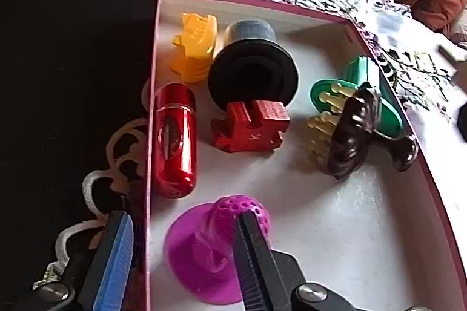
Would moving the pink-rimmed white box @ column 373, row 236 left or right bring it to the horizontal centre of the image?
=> left
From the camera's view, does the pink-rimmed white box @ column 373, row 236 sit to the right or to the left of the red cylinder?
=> right
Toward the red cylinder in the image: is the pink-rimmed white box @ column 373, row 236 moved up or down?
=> up
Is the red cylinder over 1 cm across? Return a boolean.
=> True
